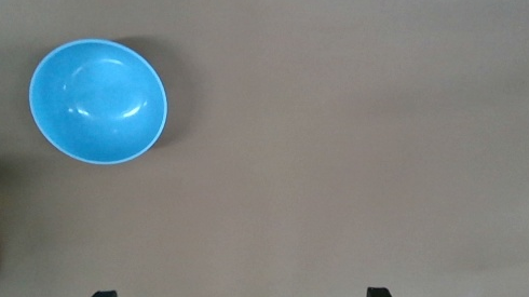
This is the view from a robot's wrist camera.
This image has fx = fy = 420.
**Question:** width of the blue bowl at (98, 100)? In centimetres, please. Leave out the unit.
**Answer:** 13.5

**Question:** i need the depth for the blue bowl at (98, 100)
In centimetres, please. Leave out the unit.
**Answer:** 47.3

